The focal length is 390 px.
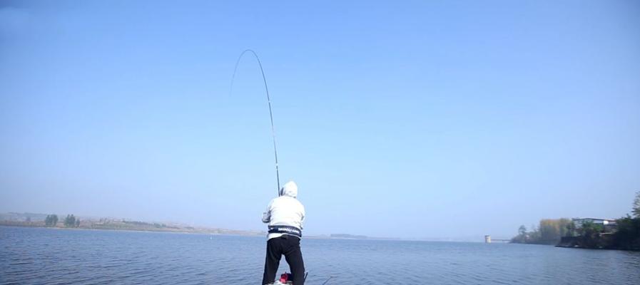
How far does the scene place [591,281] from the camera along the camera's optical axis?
68.6ft

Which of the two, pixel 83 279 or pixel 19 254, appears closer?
pixel 83 279

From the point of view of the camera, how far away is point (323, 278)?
19766 mm

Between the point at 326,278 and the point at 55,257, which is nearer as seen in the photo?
the point at 326,278

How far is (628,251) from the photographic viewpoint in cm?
5947

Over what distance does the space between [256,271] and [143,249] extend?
843 inches

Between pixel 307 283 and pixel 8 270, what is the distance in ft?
40.6

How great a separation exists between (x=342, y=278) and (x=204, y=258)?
13.8 m

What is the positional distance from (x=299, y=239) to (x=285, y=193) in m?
0.71

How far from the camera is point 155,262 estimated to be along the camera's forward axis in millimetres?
24453

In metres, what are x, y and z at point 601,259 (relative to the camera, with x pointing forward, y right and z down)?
(40.16, 28.65, 11.93)

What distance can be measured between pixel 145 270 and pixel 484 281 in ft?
56.7

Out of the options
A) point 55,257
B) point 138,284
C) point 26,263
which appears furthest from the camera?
point 55,257

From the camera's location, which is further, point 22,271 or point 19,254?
point 19,254

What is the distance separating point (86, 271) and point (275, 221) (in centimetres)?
1633

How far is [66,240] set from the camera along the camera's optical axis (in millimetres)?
46031

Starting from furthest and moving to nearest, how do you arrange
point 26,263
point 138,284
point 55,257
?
point 55,257 → point 26,263 → point 138,284

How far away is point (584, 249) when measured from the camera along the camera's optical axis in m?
76.0

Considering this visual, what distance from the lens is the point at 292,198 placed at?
5.95 metres

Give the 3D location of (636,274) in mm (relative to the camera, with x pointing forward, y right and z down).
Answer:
(24109, 19293, 8079)

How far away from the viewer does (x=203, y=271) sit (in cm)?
2059

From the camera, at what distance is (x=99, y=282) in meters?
14.9

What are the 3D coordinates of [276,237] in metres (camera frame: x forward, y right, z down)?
(5.71, -0.63, 1.38)
